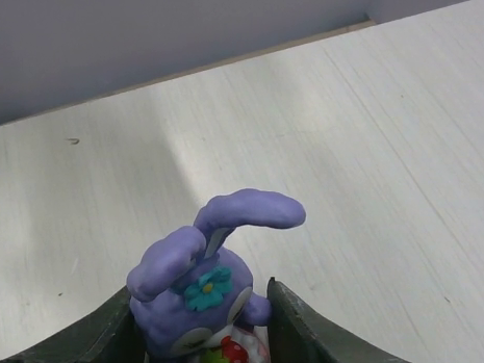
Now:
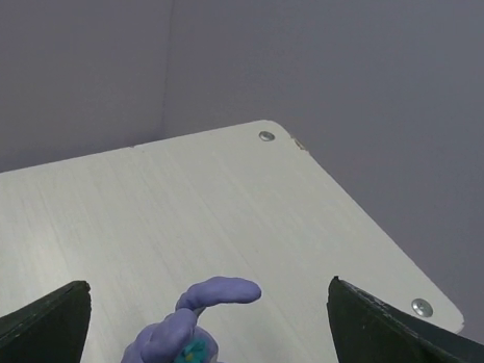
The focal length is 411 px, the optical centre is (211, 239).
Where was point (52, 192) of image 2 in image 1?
[482, 32]
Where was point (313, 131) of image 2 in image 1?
out of view
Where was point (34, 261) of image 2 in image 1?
out of view
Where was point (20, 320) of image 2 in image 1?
on the gripper
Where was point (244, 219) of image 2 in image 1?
out of view
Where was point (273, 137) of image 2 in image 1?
out of view
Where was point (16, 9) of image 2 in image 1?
out of view
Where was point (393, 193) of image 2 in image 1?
out of view
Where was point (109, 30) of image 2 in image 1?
out of view
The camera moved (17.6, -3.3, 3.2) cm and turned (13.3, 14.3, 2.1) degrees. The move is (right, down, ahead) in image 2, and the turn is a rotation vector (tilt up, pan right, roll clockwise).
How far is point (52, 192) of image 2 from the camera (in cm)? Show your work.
Same point in image 1: (482, 32)
Lens distortion: small
Corrected for the turn = (482, 32) rotated by (-13.3, -14.3, -2.1) degrees = (334, 150)
Parallax in x = 334 - 52 = 282 px
Pixels from centre = 334 - 211 = 123 px
Depth = (focal length × move right - pixels from centre × move ahead) / parallax = (411 × 17.6 - 123 × 3.2) / 282 = (7233.6 - 393.6) / 282 = 6840 / 282 = 24.3 cm
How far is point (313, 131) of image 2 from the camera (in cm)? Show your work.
Same point in image 1: out of view, so can't triangulate
Depth by eye ≈ 47.7 cm
